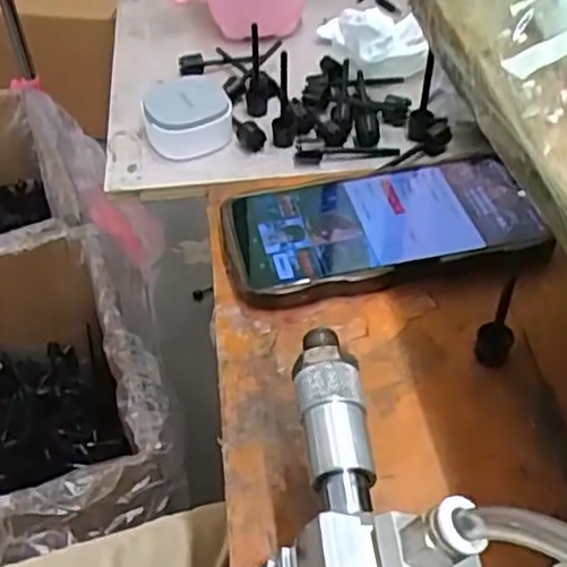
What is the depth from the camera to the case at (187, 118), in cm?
47.7
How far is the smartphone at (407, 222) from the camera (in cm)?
40.1
